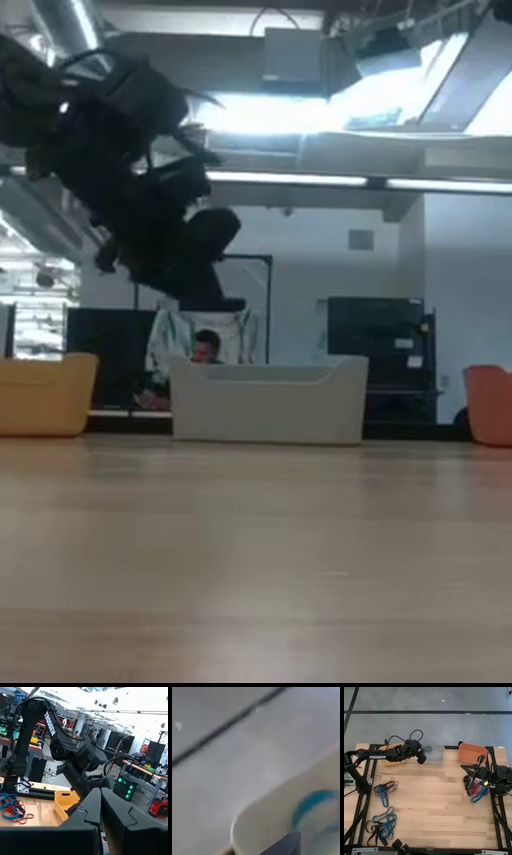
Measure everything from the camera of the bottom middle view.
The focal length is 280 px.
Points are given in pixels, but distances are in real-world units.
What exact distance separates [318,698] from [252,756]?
600mm

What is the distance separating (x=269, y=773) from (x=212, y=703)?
0.789m

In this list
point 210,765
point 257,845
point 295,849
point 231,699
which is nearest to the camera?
point 295,849

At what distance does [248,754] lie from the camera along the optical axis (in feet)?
5.238

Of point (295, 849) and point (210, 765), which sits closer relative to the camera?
point (295, 849)

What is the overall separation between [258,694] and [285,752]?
60.7 centimetres

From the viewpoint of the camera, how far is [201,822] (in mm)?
1369

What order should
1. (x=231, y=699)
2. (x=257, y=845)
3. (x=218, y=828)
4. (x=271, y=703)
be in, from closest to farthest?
1. (x=257, y=845)
2. (x=218, y=828)
3. (x=271, y=703)
4. (x=231, y=699)

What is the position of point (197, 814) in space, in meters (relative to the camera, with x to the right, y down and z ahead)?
(-0.267, 0.208, 1.408)

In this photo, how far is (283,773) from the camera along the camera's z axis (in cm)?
144.0

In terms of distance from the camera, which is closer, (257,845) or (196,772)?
(257,845)

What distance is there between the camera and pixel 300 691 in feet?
6.182

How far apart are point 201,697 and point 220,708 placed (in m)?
0.227

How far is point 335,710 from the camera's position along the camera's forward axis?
168.0 centimetres

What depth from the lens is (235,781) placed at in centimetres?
149.2

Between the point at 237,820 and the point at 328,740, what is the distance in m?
1.406

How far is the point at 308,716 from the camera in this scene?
5.570 feet

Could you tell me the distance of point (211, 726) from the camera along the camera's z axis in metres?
1.848

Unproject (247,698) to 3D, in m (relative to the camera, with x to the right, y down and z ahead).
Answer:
(-0.044, -0.479, 1.974)

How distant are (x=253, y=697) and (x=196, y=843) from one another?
1.076 meters

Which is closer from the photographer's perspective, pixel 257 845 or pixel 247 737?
pixel 257 845

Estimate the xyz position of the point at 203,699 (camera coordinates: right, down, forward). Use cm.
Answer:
(-34.1, -47.5, 207.3)

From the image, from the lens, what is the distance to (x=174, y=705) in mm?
2102
